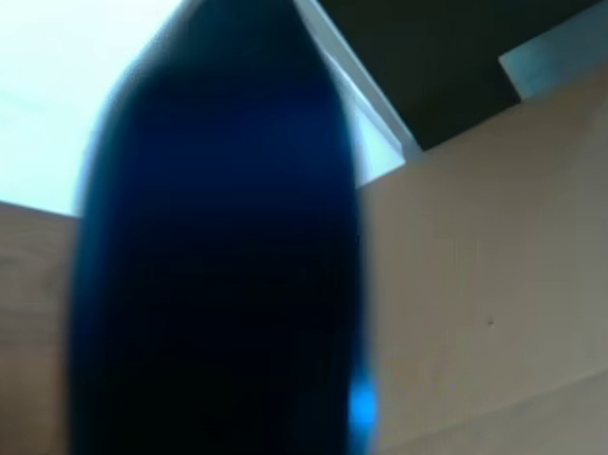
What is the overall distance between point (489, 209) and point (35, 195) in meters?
0.683

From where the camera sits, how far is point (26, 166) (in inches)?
23.54

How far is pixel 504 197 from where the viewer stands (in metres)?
1.012

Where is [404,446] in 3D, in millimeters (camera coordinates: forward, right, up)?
(1048, 155, -348)

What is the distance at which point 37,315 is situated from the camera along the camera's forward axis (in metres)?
0.621

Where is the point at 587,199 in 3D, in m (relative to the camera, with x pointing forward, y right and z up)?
(0.968, 0.413, 0.043)

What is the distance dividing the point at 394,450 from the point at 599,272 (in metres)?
0.416

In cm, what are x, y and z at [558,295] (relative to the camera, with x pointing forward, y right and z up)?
(97.8, 37.1, -9.9)

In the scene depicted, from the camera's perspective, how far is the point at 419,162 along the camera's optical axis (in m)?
1.066

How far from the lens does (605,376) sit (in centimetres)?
95.0

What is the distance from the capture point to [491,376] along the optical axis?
3.303 ft

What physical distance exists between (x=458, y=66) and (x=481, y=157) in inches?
5.86

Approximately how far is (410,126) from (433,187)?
114 mm

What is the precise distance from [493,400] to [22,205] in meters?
0.741

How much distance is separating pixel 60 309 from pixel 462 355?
2.078 feet

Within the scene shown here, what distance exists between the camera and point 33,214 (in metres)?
0.682

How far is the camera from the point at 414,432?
1.044m

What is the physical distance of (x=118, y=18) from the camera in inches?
18.01
